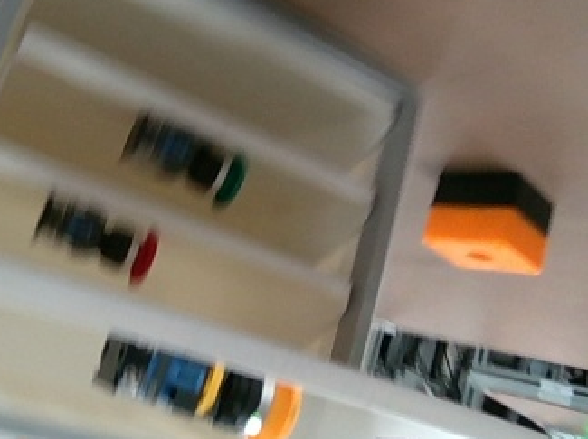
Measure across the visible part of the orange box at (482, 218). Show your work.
Physical size ≈ 10.1 cm
Edges: (429, 210), (549, 229)
Size in the image = √((549 − 429)² + (229 − 210)²) = 121 px
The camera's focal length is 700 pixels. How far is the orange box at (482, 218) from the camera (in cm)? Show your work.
Distance = focal length × physical size ÷ size in the image = 700 × 10.1 ÷ 121 = 58.4 cm
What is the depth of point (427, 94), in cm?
49.4
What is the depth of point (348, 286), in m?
0.463
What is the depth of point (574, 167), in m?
0.526
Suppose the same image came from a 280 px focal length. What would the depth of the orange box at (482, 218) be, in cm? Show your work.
Distance = focal length × physical size ÷ size in the image = 280 × 10.1 ÷ 121 = 23.4 cm
